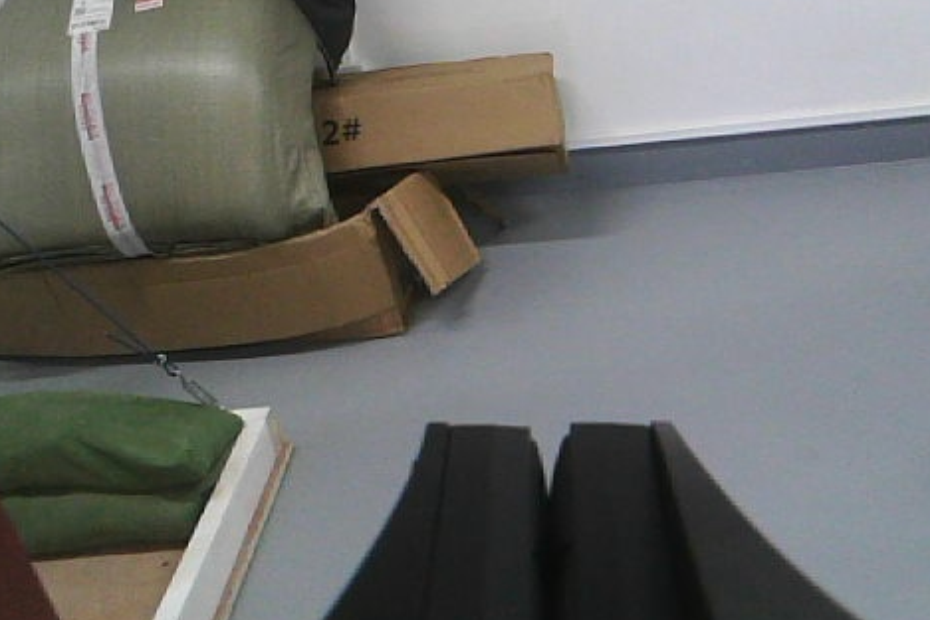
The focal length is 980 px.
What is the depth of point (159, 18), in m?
1.700
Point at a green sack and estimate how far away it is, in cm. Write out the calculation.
Location: (48, 444)
Endpoints: (100, 393), (100, 490)
Size in the image = 490 - 393 = 97 px
Real size ≈ 14.0 cm
Distance = focal length × real size / size in the image = 980 × 14.0 / 97 = 141.4 cm
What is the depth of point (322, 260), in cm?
172.1
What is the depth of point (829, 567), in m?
1.247
